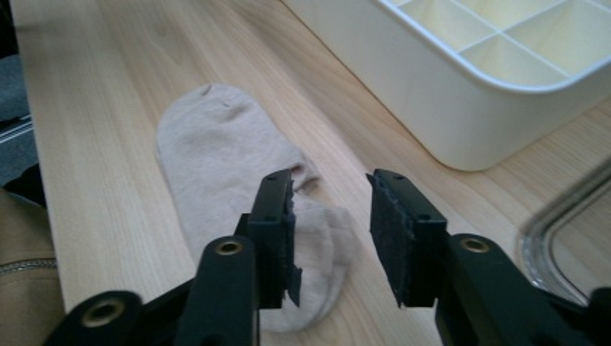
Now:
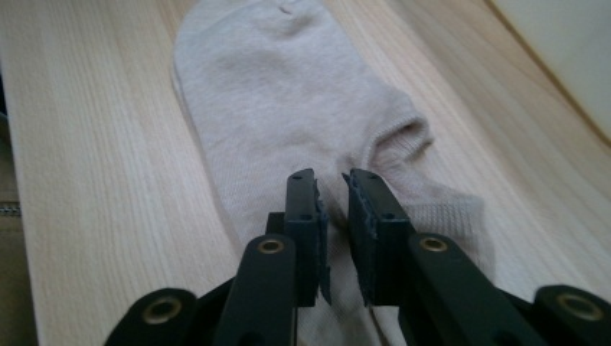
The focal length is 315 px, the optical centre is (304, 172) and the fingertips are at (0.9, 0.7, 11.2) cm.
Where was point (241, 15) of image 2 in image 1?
[198, 109]
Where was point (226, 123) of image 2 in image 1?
[188, 176]
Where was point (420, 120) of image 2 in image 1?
[301, 164]
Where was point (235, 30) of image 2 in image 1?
[194, 119]
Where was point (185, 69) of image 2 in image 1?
[163, 145]
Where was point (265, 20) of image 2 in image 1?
[213, 111]
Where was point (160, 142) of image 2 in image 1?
[151, 198]
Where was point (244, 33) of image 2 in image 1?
[199, 121]
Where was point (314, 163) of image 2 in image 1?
[242, 196]
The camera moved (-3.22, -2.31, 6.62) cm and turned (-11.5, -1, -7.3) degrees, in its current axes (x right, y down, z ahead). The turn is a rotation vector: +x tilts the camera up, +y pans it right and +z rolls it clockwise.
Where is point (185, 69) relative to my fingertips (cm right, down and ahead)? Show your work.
In image 1: (163, 145)
Lens distortion: small, but the point shifts too little to triangulate reliably
Estimated depth ≈ 14.9 cm
Right of the camera = (x - centre x) * depth / focal length = (185 - 304) * 14.9 / 315 = -5.6 cm
Down from the camera = (y - centre y) * depth / focal length = (69 - 172) * 14.9 / 315 = -4.9 cm
Offset = (right, down, depth) - fingertips = (-5.6, -4.9, 14.9) - (0.9, 0.7, 11.2) = (-6.5, -5.6, 3.7) cm
Between the fingers? no
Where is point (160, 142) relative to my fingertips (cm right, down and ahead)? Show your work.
In image 1: (151, 198)
Lens distortion: small
Without the rotation = (151, 198) rotated by (11.5, 1, 7.3) degrees = (158, 115)
Disparity in y = 115 - 142 = -27 px
Pixels from centre = 115 - 172 = -57 px
Depth = (focal length * move down - pixels from centre * move ahead) / disparity = (315 * (-2.31) - (-57) * 6.62) / (-27) = (-727.65 - (-377.34)) / (-27) = -350.31 / (-27) = 13.0 cm
Right of the camera = (x - centre x) * depth / focal length = (160 - 304) * 13.0 / 315 = -5.9 cm
Down from the camera = (y - centre y) * depth / focal length = (142 - 172) * 13.0 / 315 = -1.2 cm
Offset = (right, down, depth) - fingertips = (-5.9, -1.2, 13.0) - (0.9, 0.7, 11.2) = (-6.8, -1.9, 1.8) cm
Between the fingers? no
